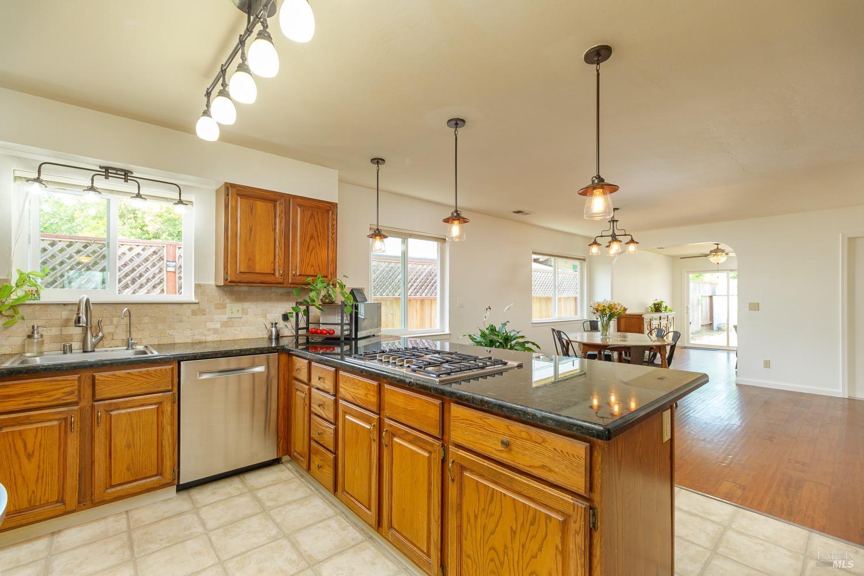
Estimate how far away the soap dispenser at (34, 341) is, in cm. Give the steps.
Endpoints: (34, 324), (34, 355)
True size ≈ 19.6 cm
Size in the image = 355 - 324 = 31 px
Focal length ≈ 390 px
Depth = focal length × true size / size in the image = 390 × 19.6 / 31 = 246.6 cm
